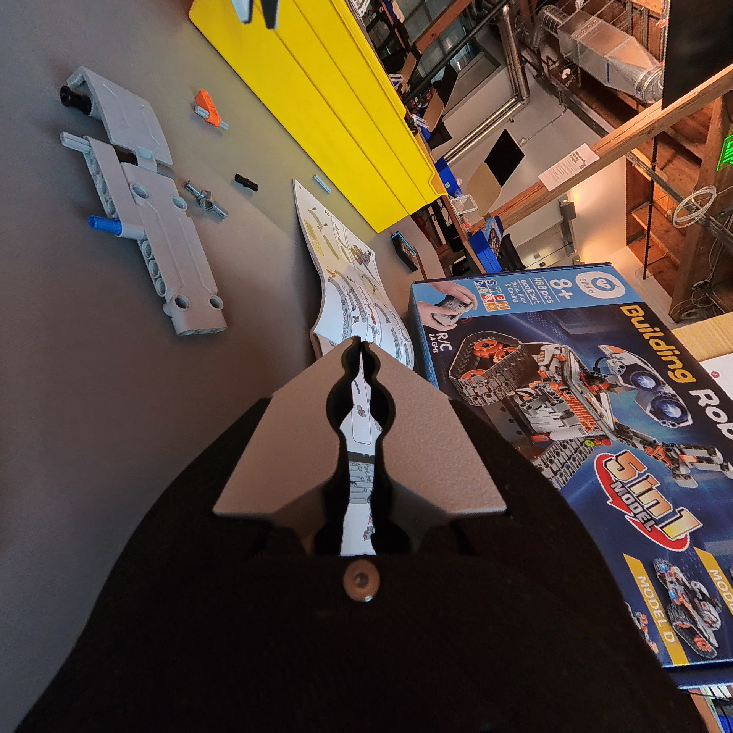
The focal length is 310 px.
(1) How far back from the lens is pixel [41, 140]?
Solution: Estimated at 11.9 cm.
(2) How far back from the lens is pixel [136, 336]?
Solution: Estimated at 11.6 cm.
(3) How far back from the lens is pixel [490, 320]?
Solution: Estimated at 29.8 cm.
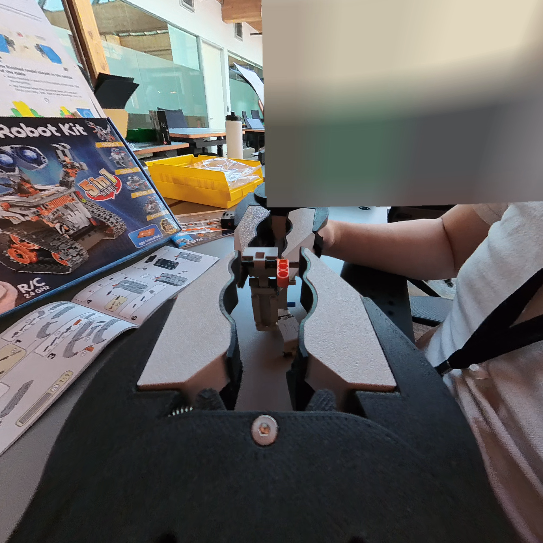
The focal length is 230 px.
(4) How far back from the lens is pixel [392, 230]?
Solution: Estimated at 34.3 cm.
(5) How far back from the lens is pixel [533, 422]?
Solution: Estimated at 15.2 cm.
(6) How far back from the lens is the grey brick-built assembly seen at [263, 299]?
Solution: Estimated at 17.5 cm.
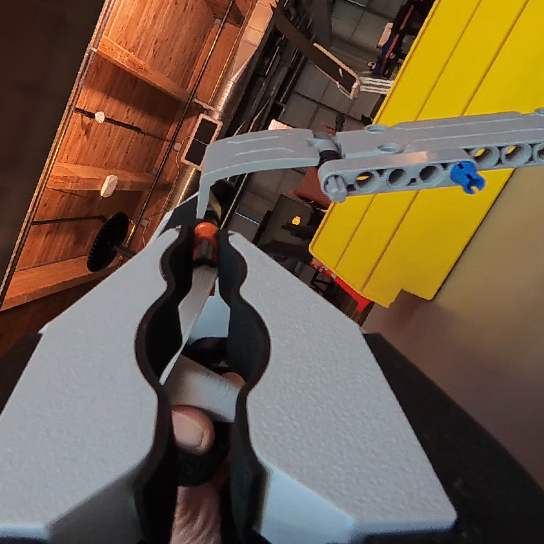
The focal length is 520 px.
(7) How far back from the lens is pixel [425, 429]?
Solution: Estimated at 8.0 cm.
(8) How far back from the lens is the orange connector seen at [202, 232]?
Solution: Estimated at 14.3 cm.
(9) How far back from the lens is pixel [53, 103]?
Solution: Estimated at 282.6 cm.
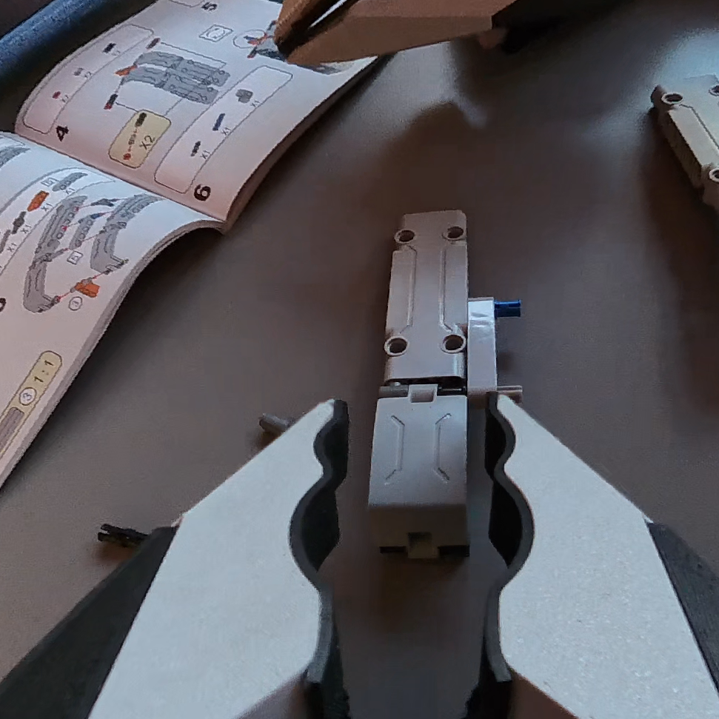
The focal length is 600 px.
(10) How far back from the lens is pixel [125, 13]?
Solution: Estimated at 33.0 cm.
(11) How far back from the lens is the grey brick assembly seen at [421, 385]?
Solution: Estimated at 16.4 cm.
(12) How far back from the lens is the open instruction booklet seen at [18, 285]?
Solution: Estimated at 22.2 cm.
